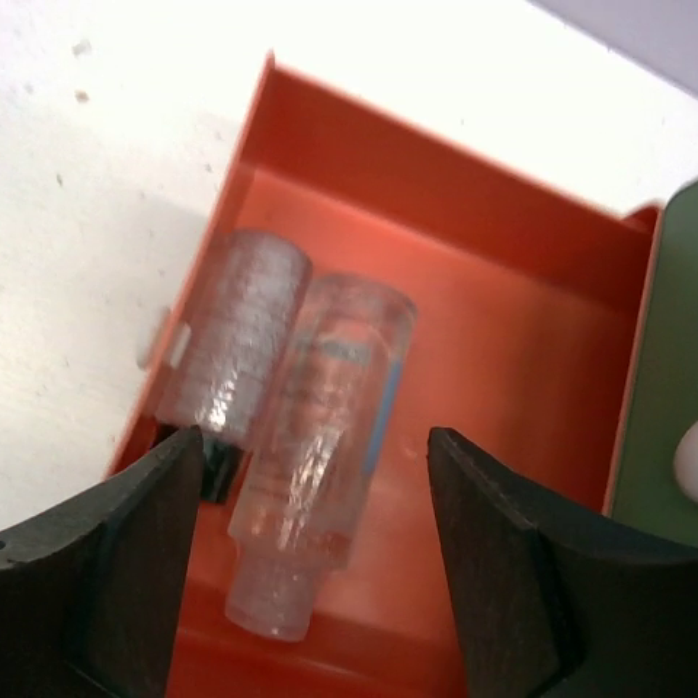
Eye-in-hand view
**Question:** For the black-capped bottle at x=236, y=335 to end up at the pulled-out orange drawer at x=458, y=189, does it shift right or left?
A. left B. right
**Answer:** B

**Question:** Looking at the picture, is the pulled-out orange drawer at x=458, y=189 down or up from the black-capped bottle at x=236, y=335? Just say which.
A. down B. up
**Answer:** B

